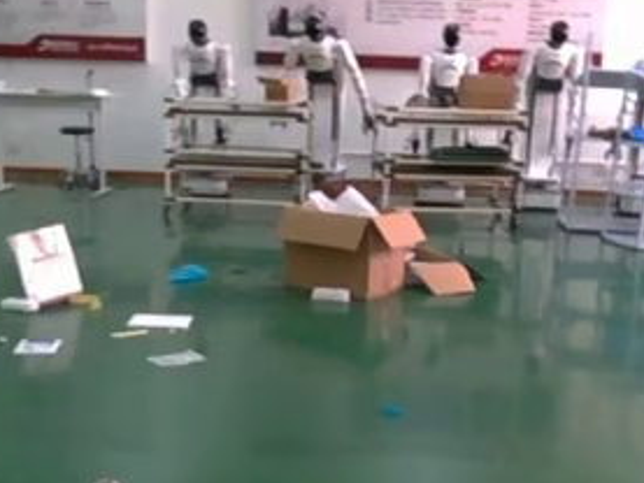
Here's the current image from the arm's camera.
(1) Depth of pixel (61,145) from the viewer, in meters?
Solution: around 7.804 m
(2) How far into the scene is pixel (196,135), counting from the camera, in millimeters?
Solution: around 7302 mm
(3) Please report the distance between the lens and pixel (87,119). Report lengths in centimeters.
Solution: around 778.8 cm
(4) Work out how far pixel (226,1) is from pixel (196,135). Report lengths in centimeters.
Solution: around 118.7 cm
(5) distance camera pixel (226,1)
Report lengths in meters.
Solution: around 7.648 m
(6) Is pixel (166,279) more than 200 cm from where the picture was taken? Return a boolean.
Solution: true
